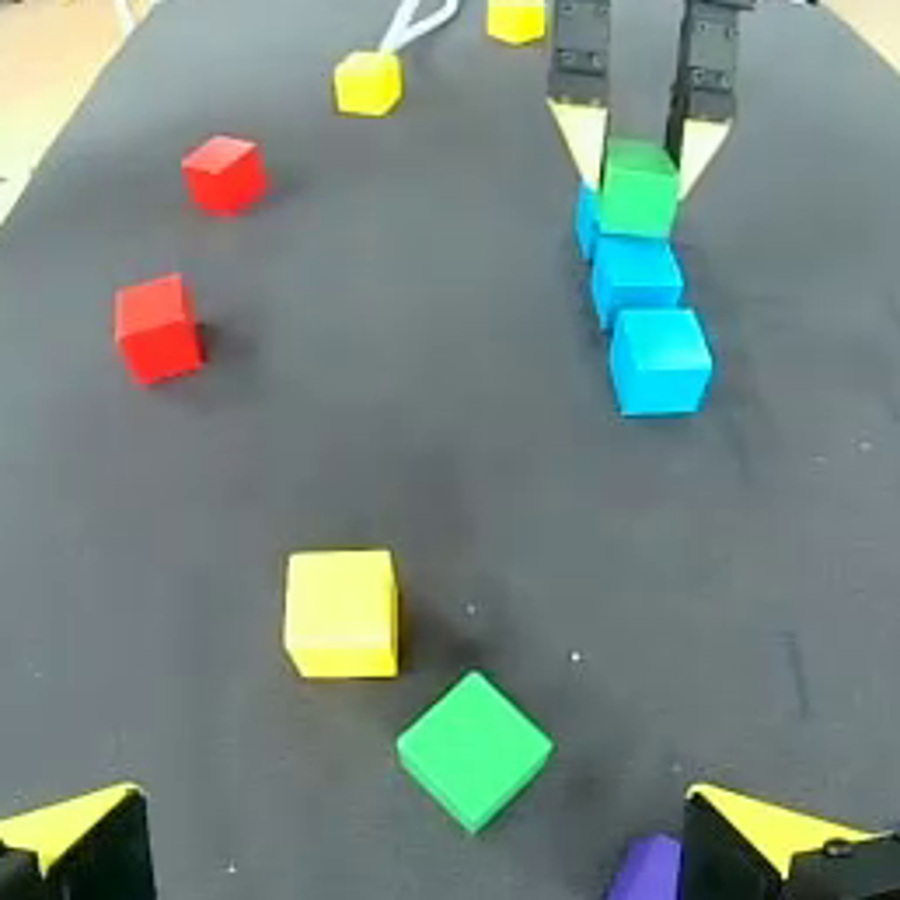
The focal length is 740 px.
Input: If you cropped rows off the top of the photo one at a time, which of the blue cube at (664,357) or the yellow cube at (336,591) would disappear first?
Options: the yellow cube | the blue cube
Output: the blue cube
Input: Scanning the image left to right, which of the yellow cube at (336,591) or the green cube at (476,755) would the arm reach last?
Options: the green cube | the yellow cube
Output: the green cube
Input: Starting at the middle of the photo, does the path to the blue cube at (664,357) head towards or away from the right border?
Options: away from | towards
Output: towards
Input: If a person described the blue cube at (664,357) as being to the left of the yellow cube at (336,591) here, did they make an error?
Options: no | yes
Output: yes
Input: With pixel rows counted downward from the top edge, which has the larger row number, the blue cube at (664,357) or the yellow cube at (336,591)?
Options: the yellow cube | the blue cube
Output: the yellow cube
